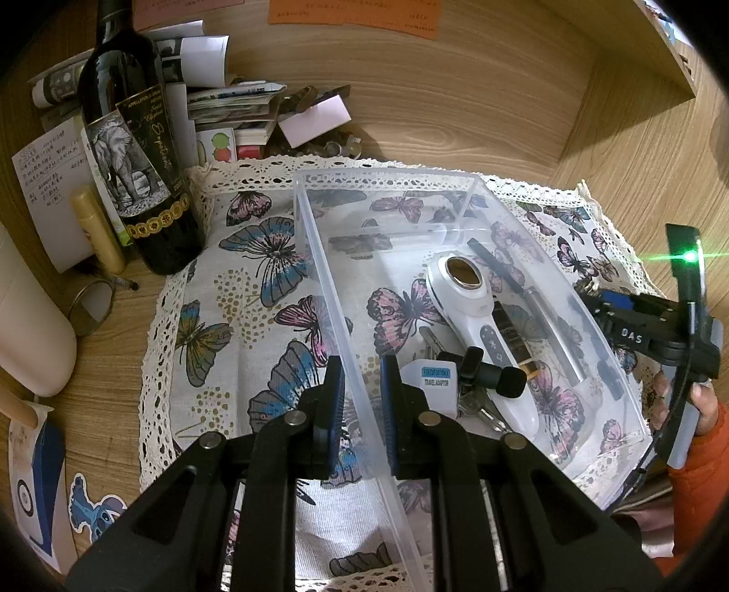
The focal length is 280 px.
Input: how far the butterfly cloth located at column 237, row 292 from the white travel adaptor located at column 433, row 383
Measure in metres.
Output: 0.154 m
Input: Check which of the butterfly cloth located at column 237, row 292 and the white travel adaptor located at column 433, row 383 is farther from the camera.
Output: the butterfly cloth
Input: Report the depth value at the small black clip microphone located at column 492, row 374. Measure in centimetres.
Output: 15.1 cm
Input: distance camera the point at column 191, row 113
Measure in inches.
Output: 6.5 in
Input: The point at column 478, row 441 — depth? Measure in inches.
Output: 2.7 in
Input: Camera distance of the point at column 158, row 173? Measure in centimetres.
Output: 14.8 cm
